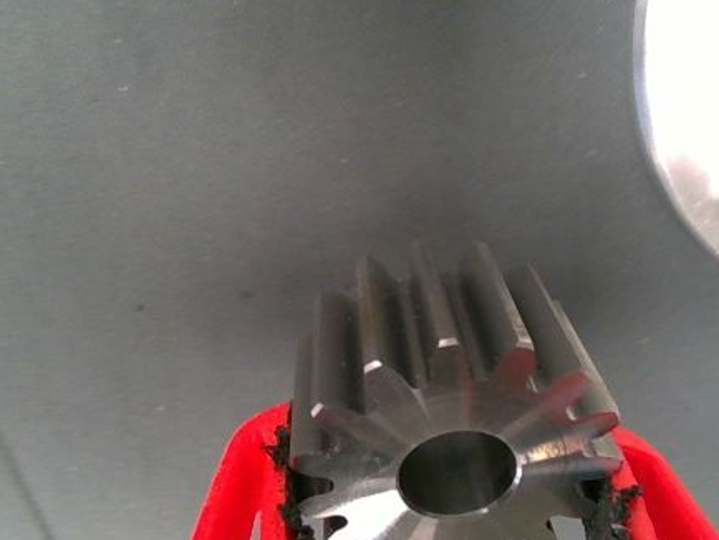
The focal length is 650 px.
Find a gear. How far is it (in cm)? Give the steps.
Location: (456, 411)
Edges: (294, 411), (615, 411)
Apparent size = 615 − 294 = 321 px
True size ≈ 3.9 cm
Depth = focal length × true size / apparent size = 650 × 3.9 / 321 = 7.9 cm
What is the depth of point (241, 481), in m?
0.077
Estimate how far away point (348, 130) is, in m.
0.127
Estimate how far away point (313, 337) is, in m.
0.083
